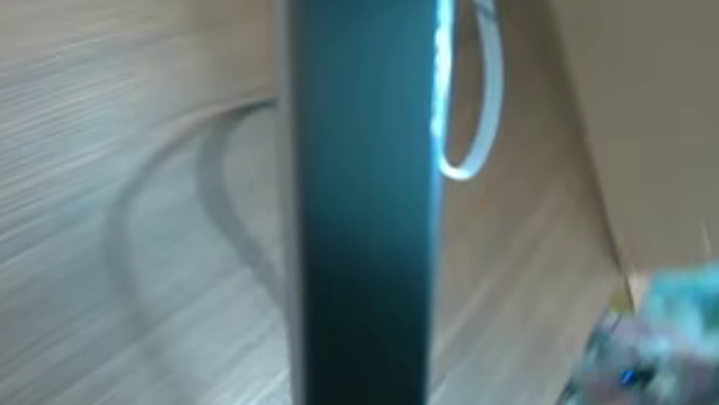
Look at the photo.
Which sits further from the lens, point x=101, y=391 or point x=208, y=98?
Point x=208, y=98.
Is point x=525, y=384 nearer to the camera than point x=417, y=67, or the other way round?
Looks like point x=417, y=67.
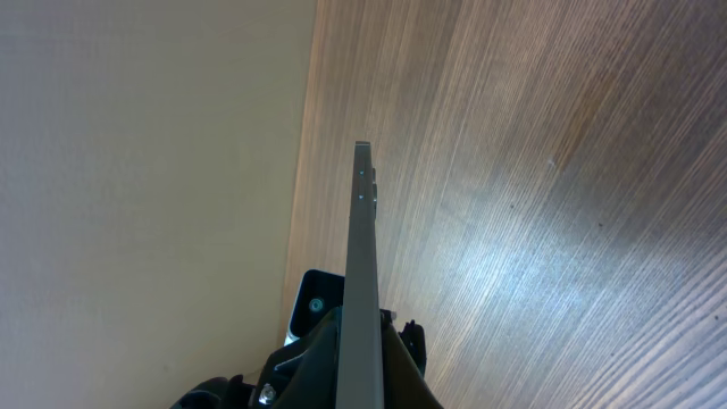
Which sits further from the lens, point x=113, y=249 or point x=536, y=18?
Point x=113, y=249.
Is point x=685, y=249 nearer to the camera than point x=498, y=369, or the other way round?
Looks like point x=685, y=249.
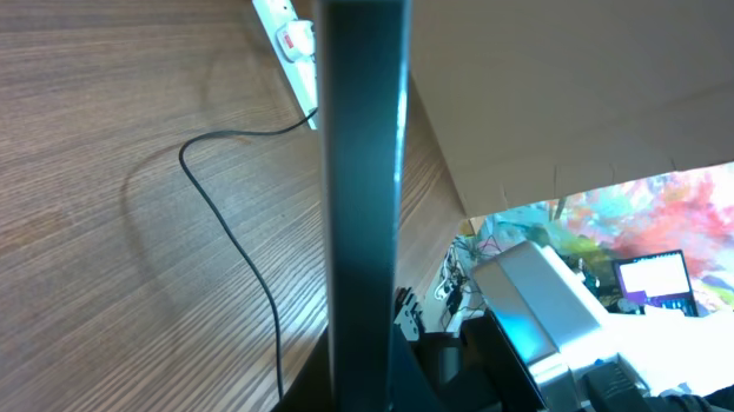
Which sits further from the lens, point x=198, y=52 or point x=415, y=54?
Point x=415, y=54.
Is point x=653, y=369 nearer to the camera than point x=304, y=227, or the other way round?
Looks like point x=653, y=369.
